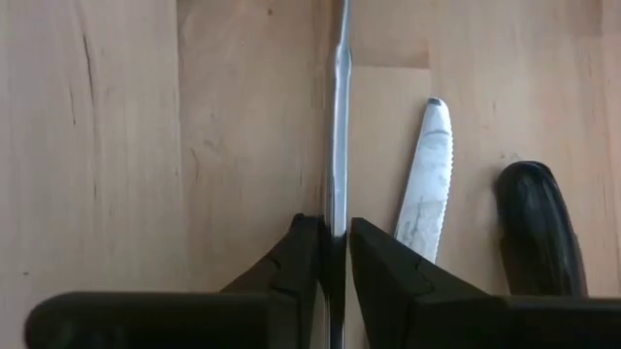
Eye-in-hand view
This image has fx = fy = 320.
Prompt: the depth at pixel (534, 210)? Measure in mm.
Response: ~101 mm.

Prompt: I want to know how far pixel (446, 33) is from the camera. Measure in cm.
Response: ~10.9 cm.

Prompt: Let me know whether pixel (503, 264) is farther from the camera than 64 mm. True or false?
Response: True.

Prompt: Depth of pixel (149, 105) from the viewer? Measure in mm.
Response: ~89 mm.

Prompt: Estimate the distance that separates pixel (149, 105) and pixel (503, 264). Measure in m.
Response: ~0.129 m.

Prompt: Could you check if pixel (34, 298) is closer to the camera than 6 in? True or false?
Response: True.

